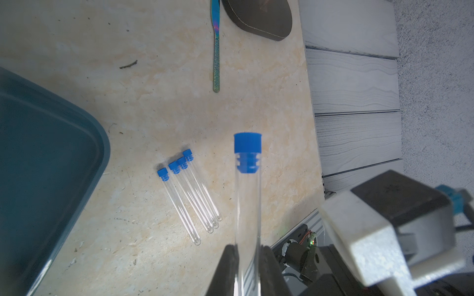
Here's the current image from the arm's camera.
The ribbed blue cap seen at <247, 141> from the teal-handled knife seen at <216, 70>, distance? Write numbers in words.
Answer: Thirty-three centimetres.
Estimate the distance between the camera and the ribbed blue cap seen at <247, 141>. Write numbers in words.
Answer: Eight centimetres.
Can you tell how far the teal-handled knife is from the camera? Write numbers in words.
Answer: Thirty-six centimetres.
